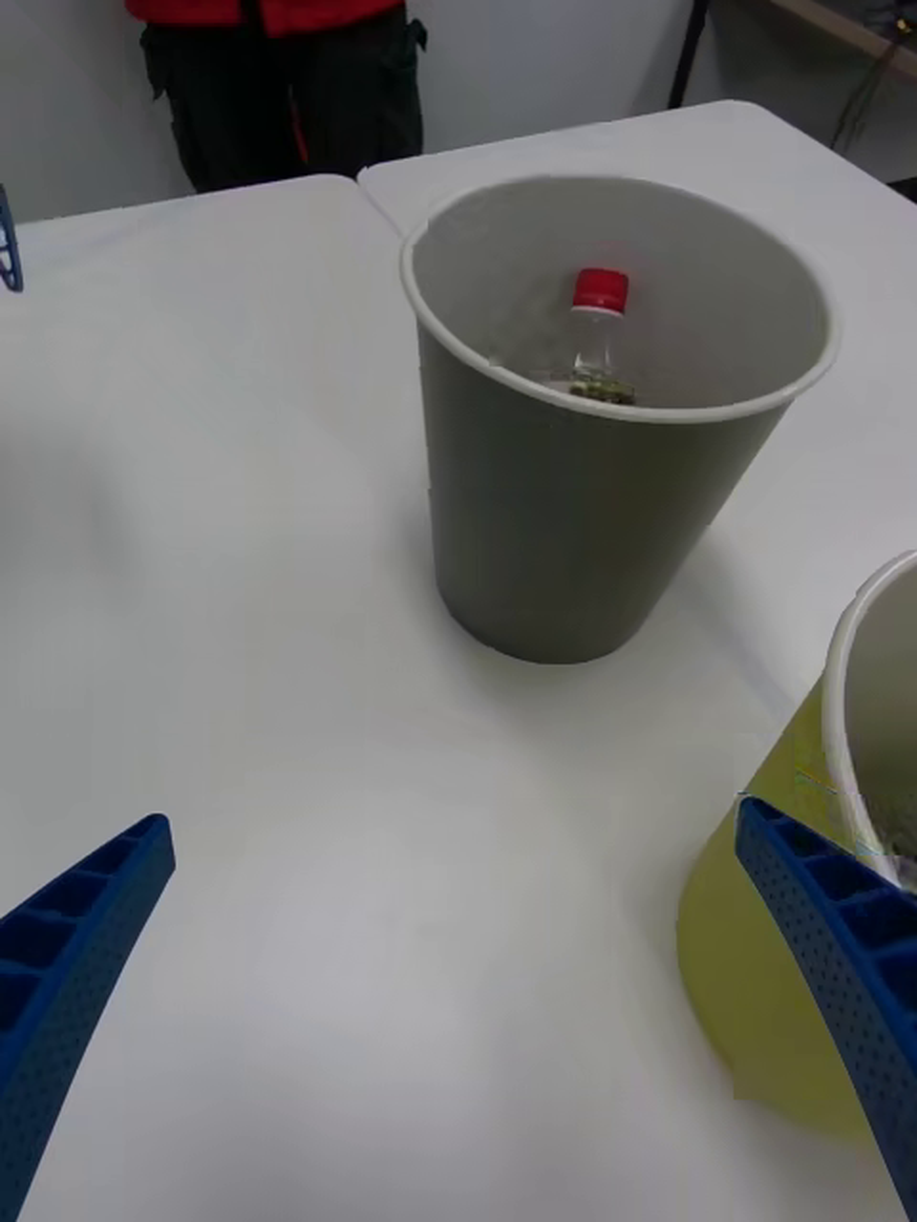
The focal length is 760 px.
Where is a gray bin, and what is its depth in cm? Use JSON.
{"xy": [574, 497], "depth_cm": 34.5}
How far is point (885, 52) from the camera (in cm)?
144.3
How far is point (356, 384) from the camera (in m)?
0.64
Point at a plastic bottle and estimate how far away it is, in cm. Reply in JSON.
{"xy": [598, 338], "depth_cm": 44.1}
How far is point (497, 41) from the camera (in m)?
1.54
